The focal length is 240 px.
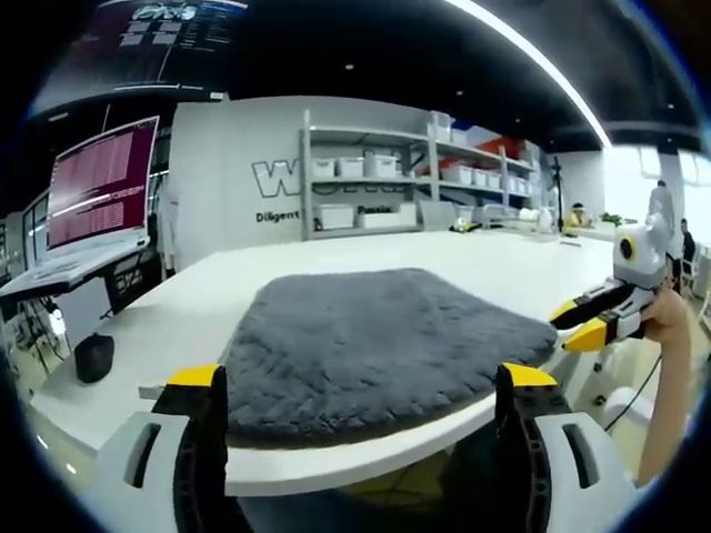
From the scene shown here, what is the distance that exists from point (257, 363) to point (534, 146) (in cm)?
602.4

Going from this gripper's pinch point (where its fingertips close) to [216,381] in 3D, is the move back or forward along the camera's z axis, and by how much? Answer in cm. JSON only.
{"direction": "back", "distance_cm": 4.5}

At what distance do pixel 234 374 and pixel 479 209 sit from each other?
3.731 metres

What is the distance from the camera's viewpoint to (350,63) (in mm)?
1908

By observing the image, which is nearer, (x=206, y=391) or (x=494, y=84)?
(x=206, y=391)

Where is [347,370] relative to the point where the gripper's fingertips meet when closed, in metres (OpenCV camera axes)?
(-0.007, 0.030, 0.045)

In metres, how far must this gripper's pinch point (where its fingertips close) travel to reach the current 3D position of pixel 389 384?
0.049

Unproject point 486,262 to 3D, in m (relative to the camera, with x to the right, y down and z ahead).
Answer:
(0.331, -0.008, 0.557)

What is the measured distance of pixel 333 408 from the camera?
128 millimetres

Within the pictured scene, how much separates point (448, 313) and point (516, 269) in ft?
1.120

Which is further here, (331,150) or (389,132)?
(331,150)

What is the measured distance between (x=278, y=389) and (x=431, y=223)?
247.5 centimetres

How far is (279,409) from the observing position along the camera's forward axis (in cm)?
12.2

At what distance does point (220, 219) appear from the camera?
7.604 feet

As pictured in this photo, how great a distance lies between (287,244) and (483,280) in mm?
911

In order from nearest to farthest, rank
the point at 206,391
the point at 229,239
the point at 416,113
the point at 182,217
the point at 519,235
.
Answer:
the point at 206,391
the point at 519,235
the point at 182,217
the point at 229,239
the point at 416,113

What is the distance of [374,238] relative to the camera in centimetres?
118.2

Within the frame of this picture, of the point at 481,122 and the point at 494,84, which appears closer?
the point at 494,84

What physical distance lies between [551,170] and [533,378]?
242.7cm

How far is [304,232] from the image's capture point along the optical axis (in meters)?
2.810

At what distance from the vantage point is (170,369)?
6.56 inches

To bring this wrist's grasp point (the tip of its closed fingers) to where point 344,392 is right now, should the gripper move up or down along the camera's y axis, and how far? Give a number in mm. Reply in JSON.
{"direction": "down", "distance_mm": 35}

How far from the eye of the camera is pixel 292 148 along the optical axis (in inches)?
102.99

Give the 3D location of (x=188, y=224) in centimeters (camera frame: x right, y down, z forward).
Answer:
(-196.6, -46.8, 214.8)

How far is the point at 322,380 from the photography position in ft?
0.510

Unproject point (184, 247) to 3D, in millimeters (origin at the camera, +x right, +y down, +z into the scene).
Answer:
(-2024, -216, 2173)

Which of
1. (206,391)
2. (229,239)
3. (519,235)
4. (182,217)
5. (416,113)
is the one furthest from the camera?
(416,113)
